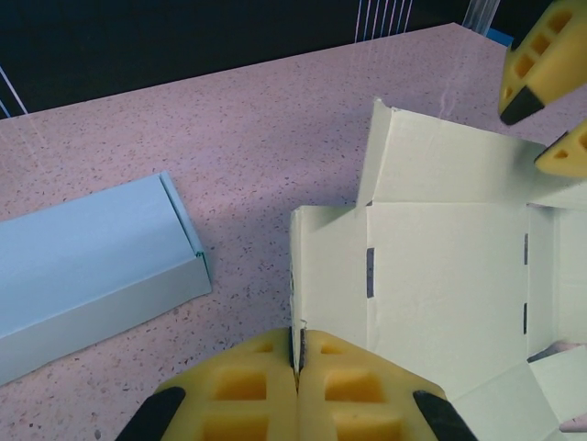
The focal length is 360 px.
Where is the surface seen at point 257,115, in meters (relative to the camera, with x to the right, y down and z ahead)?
(-0.045, -0.130, 0.445)

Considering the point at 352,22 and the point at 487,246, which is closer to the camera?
the point at 487,246

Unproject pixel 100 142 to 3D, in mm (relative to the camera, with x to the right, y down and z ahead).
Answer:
(-218, -87, 401)

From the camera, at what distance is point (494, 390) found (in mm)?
197

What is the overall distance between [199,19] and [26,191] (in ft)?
0.978

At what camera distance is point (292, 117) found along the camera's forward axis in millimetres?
443

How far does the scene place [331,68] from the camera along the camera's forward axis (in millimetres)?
538

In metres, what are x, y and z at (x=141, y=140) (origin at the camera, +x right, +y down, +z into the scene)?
(-0.173, -0.091, 0.405)

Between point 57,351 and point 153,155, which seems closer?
point 57,351

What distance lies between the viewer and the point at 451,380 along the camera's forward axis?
17.5cm

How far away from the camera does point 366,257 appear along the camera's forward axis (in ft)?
0.453

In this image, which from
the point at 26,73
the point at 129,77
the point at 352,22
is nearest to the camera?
the point at 26,73

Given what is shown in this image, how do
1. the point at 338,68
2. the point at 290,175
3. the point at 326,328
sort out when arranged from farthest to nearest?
the point at 338,68 → the point at 290,175 → the point at 326,328

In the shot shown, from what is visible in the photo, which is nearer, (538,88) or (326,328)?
(326,328)

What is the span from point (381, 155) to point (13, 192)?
37.1cm

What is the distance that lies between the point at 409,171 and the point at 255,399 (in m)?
0.109

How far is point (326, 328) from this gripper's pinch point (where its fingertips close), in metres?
0.030

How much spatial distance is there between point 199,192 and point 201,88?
209 mm

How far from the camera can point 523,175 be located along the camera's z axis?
0.654ft

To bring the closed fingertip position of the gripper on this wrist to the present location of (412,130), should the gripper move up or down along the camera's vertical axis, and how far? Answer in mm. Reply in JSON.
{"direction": "up", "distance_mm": 69}

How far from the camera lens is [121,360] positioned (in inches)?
9.42

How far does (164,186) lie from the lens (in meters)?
0.294

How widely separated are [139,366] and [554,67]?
29.8 centimetres

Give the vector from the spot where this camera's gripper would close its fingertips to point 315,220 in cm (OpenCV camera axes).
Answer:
(0.6, -3.4, 2.6)

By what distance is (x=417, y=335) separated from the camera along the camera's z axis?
158 mm

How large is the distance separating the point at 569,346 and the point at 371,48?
513 mm

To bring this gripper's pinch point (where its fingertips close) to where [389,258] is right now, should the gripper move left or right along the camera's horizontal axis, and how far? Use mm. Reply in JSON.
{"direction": "right", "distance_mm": 38}
